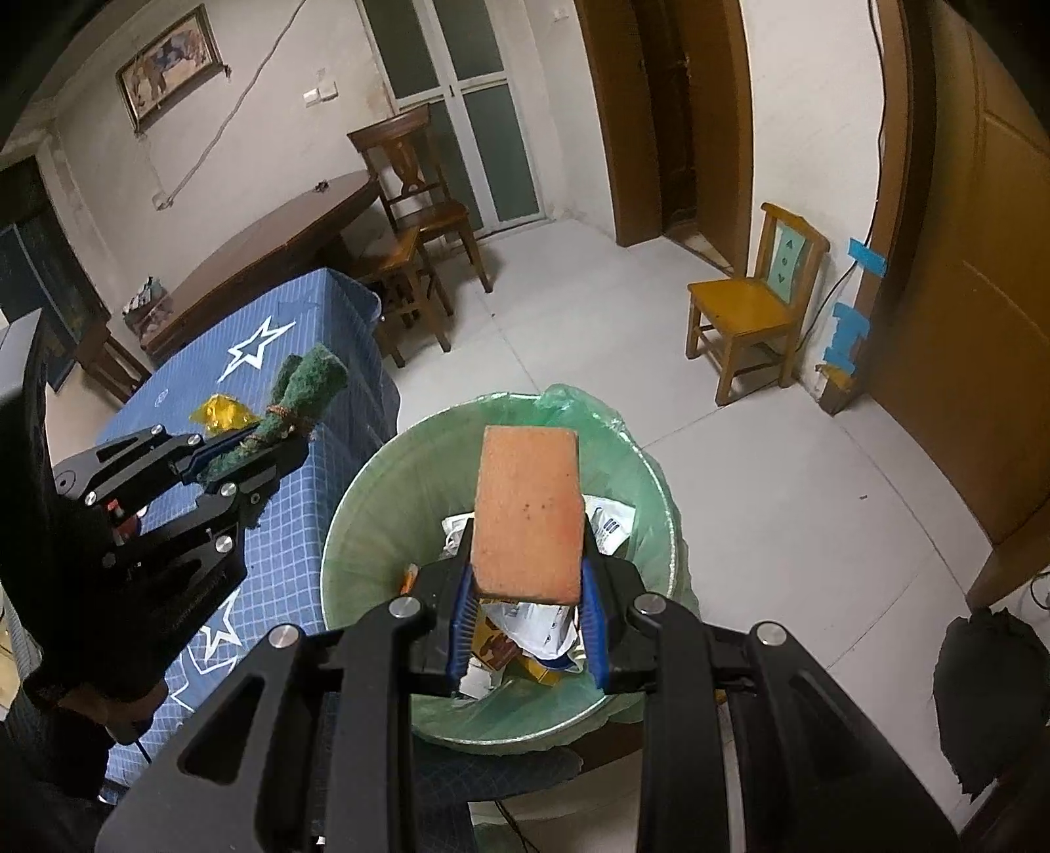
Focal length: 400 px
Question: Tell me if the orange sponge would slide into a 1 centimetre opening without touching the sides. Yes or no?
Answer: no

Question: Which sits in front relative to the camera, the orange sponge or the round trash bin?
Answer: the orange sponge

